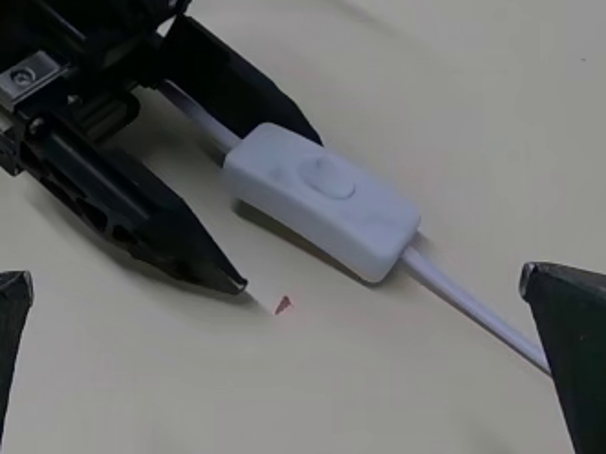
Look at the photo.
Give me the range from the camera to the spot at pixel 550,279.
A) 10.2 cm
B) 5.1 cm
A
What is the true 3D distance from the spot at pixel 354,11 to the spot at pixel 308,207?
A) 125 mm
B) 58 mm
A
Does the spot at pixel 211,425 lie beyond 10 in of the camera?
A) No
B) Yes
A
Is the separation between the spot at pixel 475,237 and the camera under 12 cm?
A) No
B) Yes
A
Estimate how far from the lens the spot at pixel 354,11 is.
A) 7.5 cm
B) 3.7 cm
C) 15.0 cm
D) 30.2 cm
D
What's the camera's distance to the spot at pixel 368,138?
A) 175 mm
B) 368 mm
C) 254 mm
C
